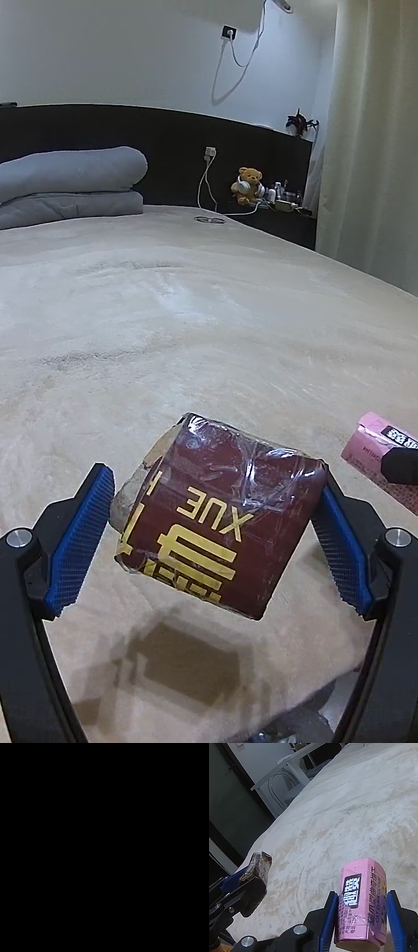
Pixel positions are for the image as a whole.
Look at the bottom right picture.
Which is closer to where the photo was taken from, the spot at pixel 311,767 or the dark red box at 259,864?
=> the dark red box at 259,864
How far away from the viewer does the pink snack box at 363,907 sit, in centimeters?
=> Roughly 9.6 centimeters.
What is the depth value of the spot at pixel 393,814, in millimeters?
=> That's 295 millimeters.
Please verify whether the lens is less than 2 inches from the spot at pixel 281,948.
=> No.
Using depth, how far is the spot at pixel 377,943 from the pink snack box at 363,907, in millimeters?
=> roughly 24 millimeters
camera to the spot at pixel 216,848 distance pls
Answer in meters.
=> It's roughly 1.325 meters from the lens.
